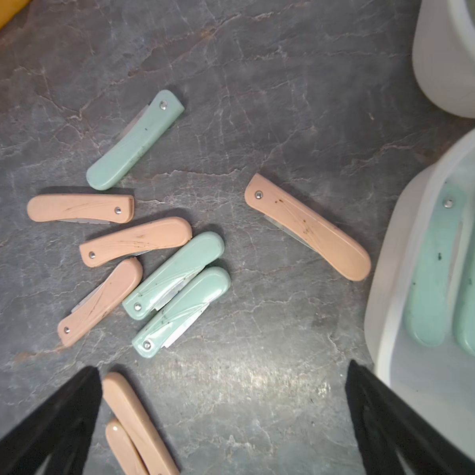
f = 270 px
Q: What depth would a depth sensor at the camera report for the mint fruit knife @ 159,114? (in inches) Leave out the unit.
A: 8.2
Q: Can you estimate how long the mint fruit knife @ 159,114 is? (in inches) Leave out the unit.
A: 3.8
